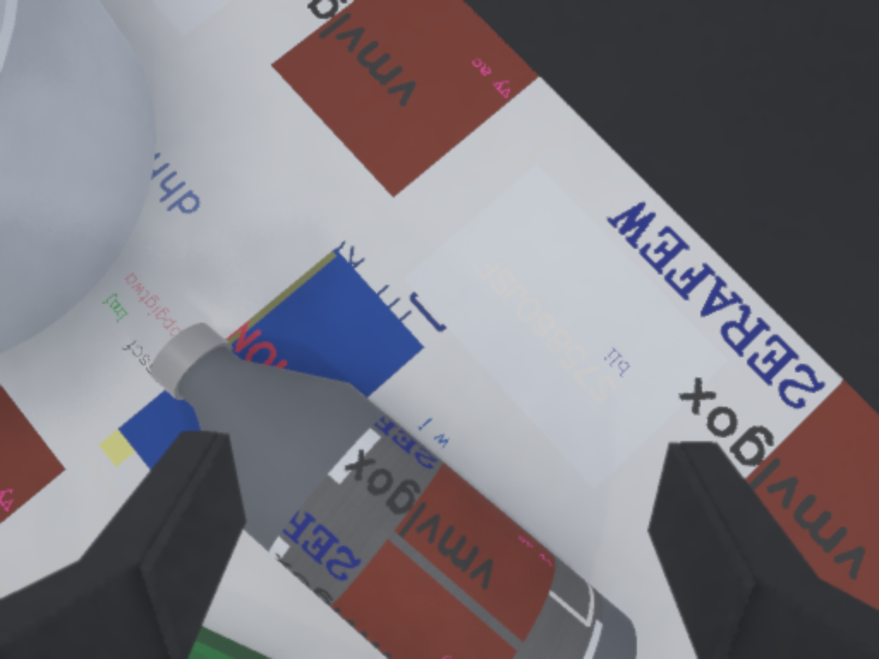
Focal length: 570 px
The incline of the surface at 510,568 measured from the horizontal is 40 deg.
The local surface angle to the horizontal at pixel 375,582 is 17 deg.
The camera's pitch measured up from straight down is 10 deg.
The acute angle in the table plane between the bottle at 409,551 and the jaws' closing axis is 38 deg.
